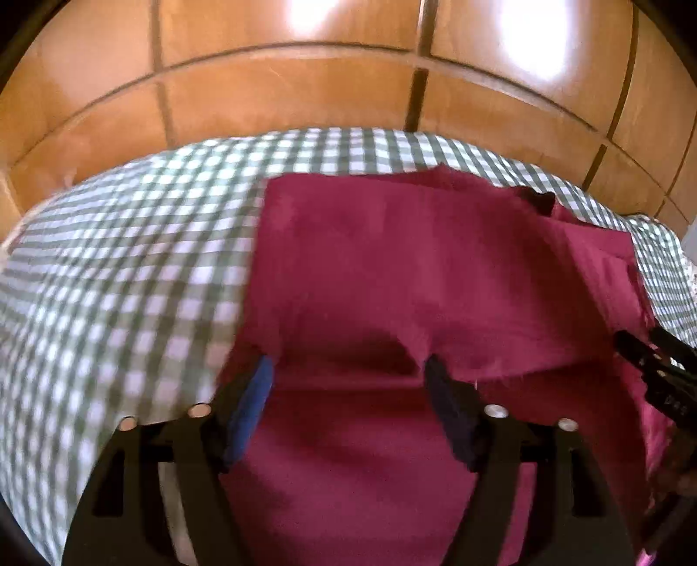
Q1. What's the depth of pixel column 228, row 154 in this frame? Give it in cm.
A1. That's 30.0 centimeters.

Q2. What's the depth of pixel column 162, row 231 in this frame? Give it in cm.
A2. That's 21.1 centimeters.

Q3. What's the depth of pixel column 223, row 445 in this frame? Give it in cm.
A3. That's 6.3 centimeters.

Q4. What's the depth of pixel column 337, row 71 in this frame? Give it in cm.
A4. That's 25.7 centimeters.

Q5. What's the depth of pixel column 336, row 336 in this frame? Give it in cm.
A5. That's 13.5 centimeters.

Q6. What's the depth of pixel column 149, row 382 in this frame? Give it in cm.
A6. That's 12.8 centimeters.

